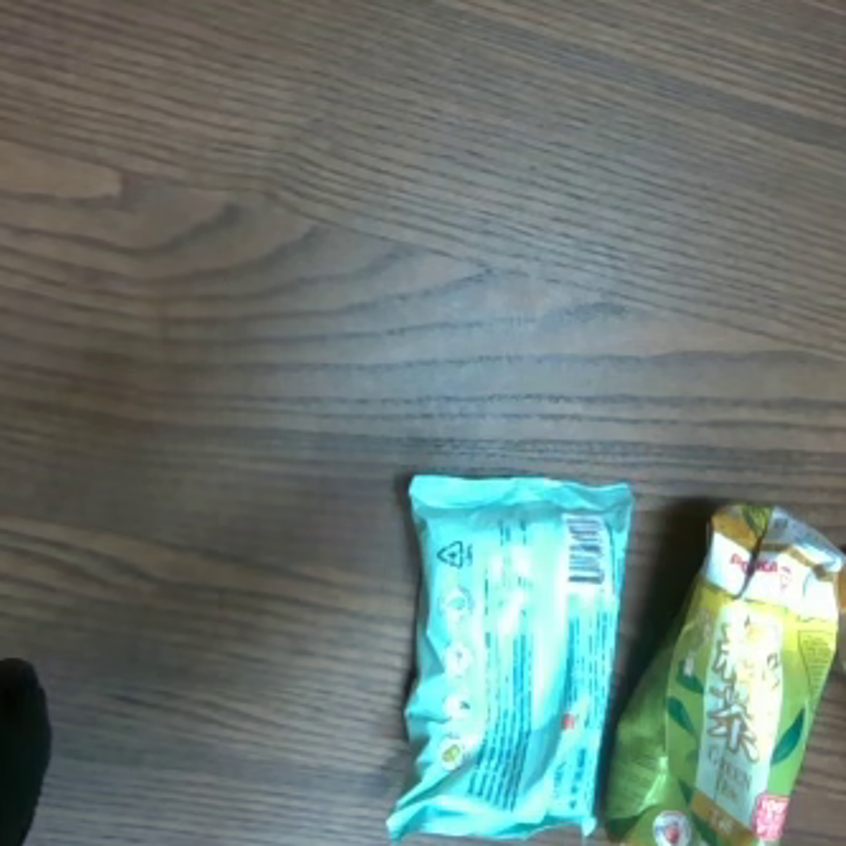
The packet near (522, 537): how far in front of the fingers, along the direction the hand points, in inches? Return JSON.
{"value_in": 6.7}

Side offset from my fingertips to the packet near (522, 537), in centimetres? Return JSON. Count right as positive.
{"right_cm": 1.9}

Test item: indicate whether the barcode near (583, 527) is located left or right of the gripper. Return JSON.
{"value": "right"}

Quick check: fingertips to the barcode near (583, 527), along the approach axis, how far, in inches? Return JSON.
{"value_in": 7.0}

